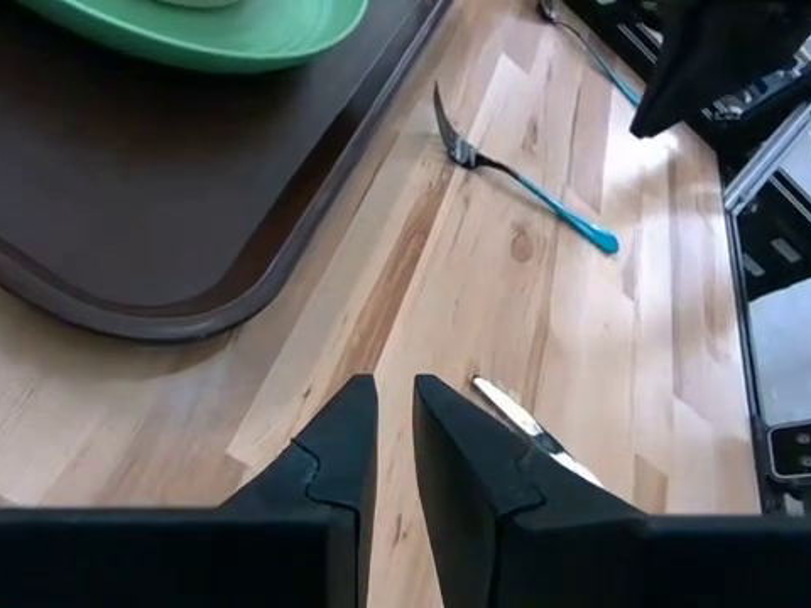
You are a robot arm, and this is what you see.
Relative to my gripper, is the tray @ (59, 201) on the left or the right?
left

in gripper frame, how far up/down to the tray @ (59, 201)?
0.023 metres up

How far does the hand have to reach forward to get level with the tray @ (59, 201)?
0.113 metres

